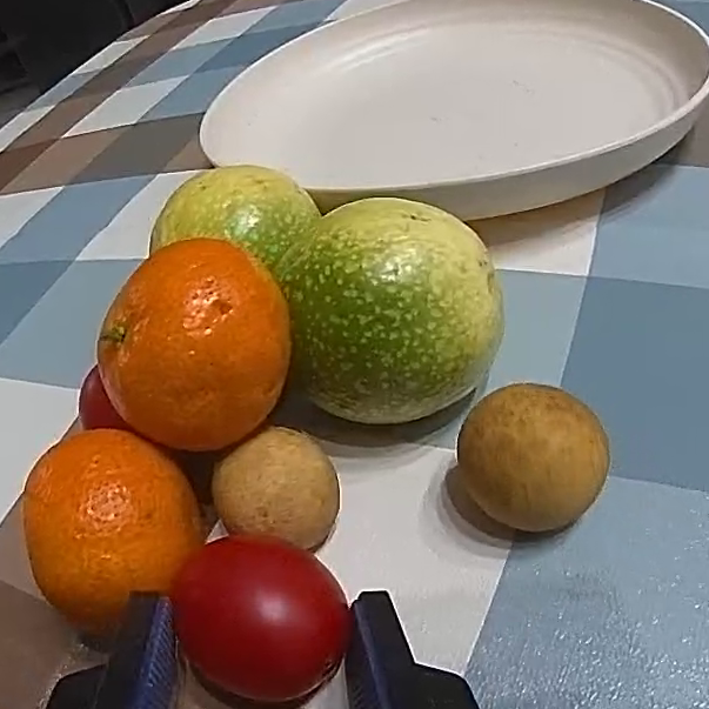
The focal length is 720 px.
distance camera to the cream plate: 171 millimetres
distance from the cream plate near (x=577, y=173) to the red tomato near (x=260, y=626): 144 millimetres
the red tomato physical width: 32 millimetres
